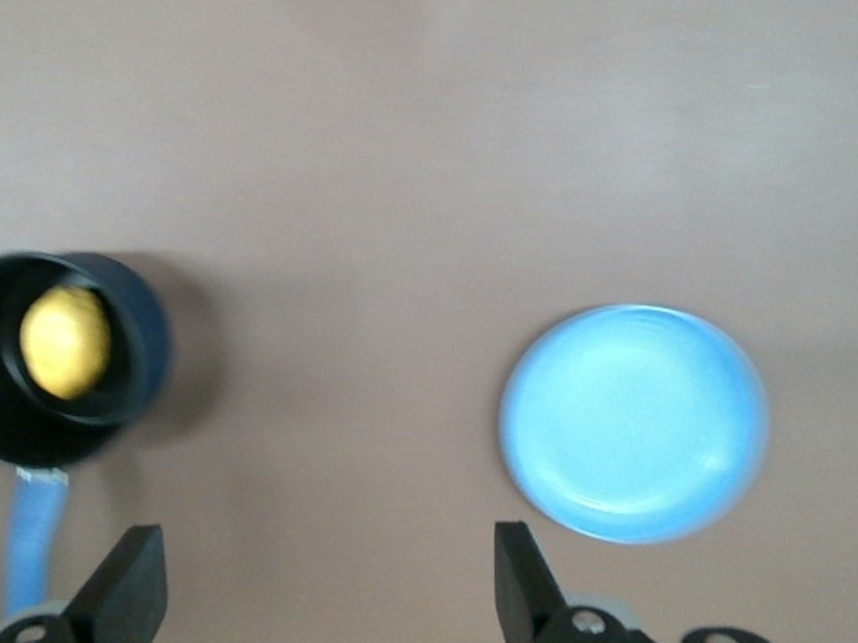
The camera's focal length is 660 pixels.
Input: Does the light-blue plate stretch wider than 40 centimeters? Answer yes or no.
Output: no
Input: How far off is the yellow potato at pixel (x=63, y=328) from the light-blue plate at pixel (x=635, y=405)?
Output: ~46.6 centimeters
